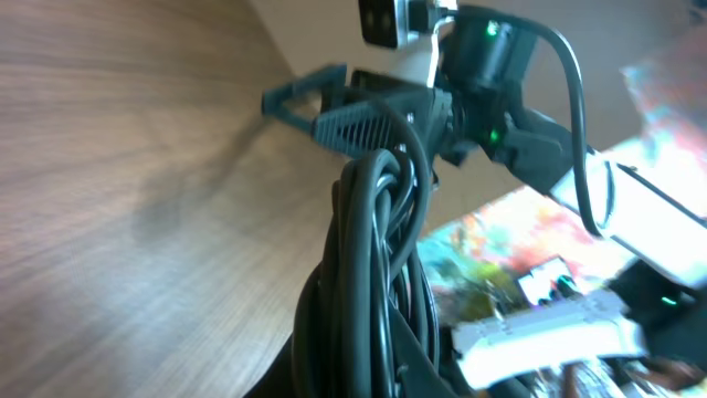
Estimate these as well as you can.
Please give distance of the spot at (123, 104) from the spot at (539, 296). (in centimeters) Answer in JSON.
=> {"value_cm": 247.6}
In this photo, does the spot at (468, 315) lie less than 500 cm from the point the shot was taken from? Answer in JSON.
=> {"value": true}
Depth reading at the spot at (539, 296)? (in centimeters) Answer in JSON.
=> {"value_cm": 227.1}
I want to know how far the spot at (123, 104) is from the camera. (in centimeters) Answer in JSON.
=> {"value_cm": 38.6}
